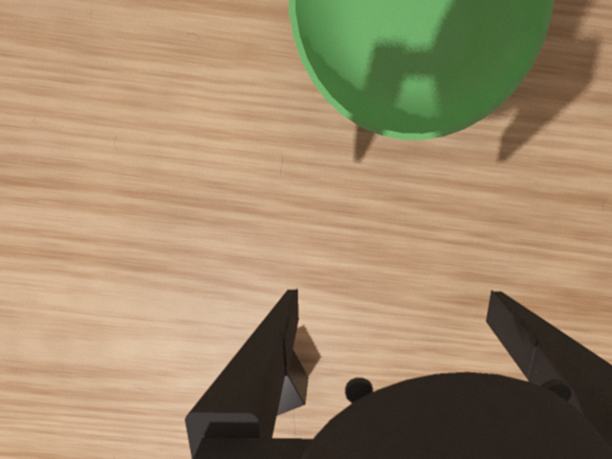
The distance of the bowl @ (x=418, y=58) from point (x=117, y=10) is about 15.6 centimeters.
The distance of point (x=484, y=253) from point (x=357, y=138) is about 10.5 centimeters.
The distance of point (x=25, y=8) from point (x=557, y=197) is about 30.4 centimeters.
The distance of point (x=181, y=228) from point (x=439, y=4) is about 18.5 centimeters.
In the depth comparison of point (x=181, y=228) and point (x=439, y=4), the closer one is point (x=439, y=4).
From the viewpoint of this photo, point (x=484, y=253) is 19.2 centimeters away.
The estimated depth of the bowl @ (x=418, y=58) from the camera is 16.6 centimeters.
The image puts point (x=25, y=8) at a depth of 18.3 centimeters.
